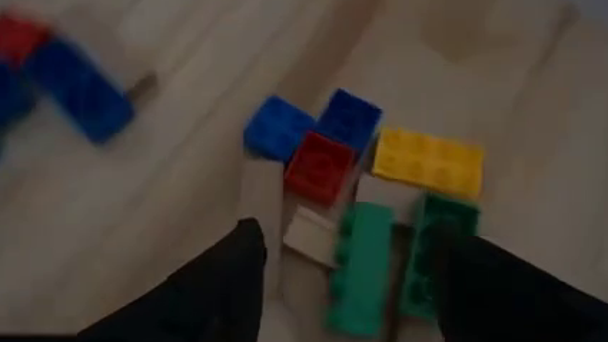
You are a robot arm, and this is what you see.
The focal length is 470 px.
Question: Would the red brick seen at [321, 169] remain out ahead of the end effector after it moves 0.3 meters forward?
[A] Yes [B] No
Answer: B

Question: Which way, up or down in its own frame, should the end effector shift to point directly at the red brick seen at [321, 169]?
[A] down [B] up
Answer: A

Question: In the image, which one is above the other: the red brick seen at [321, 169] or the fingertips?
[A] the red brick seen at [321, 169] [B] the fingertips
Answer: A

